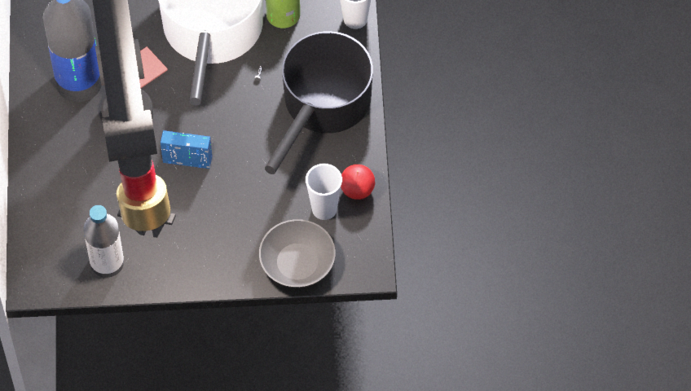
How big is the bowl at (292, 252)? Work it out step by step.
Physical size ≈ 13.7 cm
Endpoints: (259, 252), (334, 252)
Size in pixels = 334 - 259 = 75 px
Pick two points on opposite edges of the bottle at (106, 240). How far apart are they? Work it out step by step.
Physical size ≈ 6.0 cm
Endpoints: (87, 244), (119, 238)
Size in pixels = √((119 - 87)² + (244 - 238)²) = 33 px
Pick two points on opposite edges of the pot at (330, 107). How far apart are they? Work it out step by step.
Physical size ≈ 15.3 cm
Endpoints: (284, 99), (365, 113)
Size in pixels = √((365 - 284)² + (113 - 99)²) = 82 px
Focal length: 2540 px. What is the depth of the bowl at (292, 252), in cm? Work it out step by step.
Distance = focal length · physical size / size in pixels = 2540 · 13.7 / 75 = 464.0 cm
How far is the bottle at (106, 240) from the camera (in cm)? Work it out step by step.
Distance = focal length · physical size / size in pixels = 2540 · 6.0 / 33 = 461.8 cm
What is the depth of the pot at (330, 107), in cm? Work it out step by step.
Distance = focal length · physical size / size in pixels = 2540 · 15.3 / 82 = 473.9 cm
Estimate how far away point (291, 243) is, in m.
4.67
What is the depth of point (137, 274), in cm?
464.9
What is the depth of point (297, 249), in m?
4.67
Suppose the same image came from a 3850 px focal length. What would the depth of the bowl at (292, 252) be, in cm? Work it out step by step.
Distance = focal length · physical size / size in pixels = 3850 · 13.7 / 75 = 703.3 cm
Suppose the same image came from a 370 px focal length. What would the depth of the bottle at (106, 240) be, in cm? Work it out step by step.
Distance = focal length · physical size / size in pixels = 370 · 6.0 / 33 = 67.3 cm
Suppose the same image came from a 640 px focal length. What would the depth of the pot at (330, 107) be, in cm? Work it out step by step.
Distance = focal length · physical size / size in pixels = 640 · 15.3 / 82 = 119.4 cm
